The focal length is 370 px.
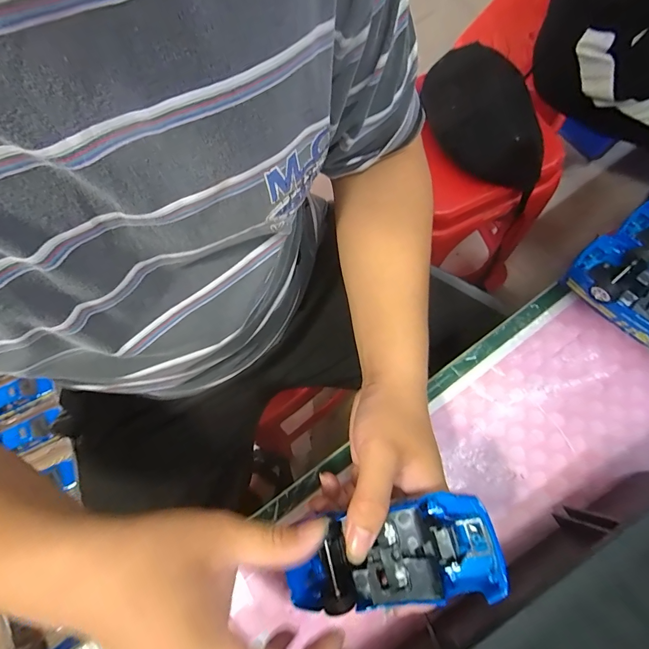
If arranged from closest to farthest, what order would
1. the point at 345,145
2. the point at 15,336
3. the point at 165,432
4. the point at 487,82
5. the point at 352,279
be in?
the point at 15,336 → the point at 345,145 → the point at 352,279 → the point at 165,432 → the point at 487,82

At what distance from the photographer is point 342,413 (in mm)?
987

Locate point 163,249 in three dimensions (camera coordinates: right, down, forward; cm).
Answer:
(-10.8, -5.0, 24.7)

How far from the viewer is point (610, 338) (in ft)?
1.085

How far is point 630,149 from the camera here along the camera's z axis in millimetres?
1094

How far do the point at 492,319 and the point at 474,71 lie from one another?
45.8 centimetres

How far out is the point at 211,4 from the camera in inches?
6.43

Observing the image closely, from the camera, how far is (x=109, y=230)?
21.5 centimetres

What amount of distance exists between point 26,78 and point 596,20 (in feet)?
2.705

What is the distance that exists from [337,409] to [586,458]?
725 mm

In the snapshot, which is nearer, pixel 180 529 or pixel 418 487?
pixel 180 529

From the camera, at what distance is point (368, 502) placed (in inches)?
8.44

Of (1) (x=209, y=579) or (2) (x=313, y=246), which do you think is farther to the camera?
(2) (x=313, y=246)

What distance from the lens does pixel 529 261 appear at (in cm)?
114.9

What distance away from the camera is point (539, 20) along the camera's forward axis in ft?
2.591

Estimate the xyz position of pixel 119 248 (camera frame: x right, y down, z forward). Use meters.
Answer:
(-0.128, -0.047, 0.229)

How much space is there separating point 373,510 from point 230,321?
0.614ft

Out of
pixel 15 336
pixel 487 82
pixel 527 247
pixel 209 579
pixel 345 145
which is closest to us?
pixel 209 579

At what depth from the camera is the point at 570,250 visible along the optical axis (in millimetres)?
1080

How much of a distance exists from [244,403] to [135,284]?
0.231m

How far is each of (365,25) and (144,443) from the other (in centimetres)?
43.1

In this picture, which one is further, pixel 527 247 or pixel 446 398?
pixel 527 247

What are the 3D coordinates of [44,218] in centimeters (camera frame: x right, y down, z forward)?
(-14.0, -5.3, 18.4)
